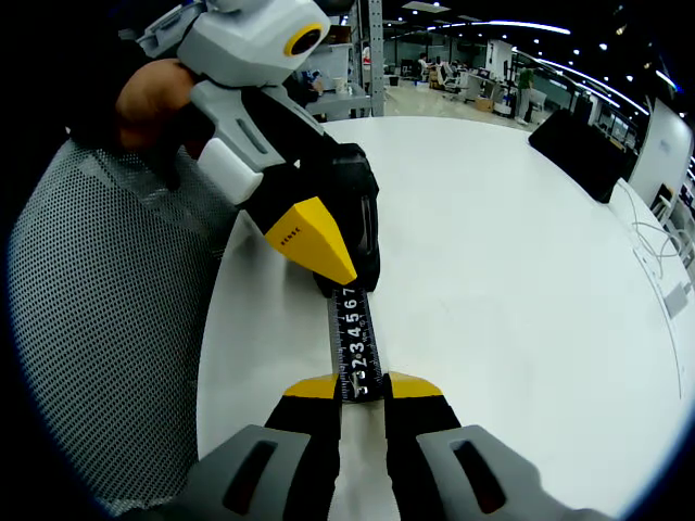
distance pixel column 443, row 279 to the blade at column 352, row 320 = 3.0 inches
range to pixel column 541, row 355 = 4.6 inches
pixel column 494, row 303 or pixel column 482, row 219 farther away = pixel column 482, row 219
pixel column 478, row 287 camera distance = 6.2 inches
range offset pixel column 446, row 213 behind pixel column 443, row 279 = 1.8 inches
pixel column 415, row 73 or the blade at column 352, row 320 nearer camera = the blade at column 352, row 320
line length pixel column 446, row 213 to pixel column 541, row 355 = 6.1 inches
